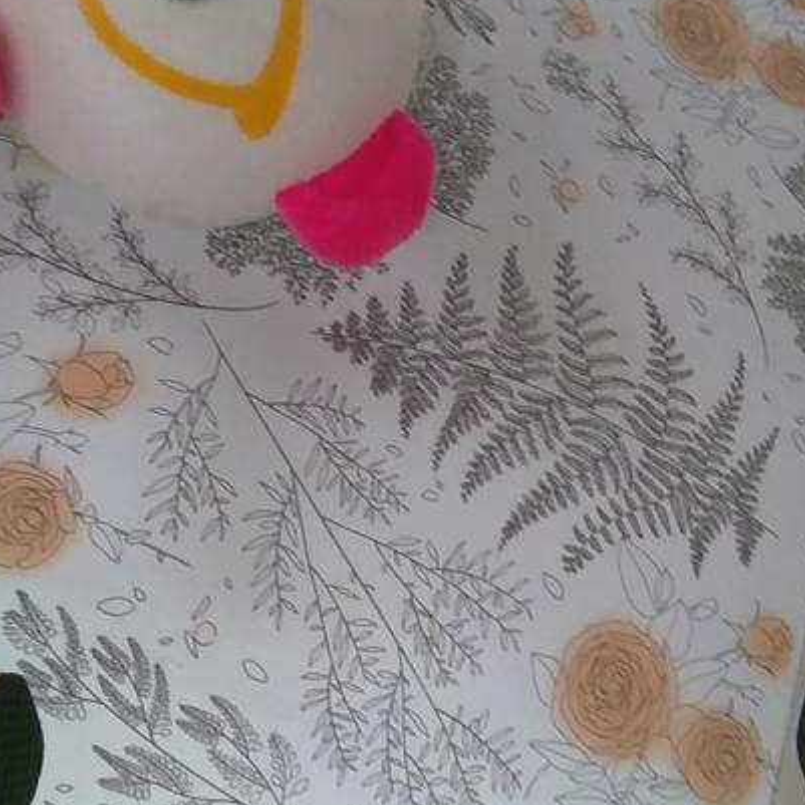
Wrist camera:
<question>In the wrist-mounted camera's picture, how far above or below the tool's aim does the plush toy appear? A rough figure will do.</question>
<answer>Around 65 mm up, I think.</answer>
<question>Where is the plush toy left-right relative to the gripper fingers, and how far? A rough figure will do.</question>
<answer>About 39 mm to the left.</answer>
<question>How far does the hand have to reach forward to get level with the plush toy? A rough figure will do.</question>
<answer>The plush toy is 100 mm ahead.</answer>
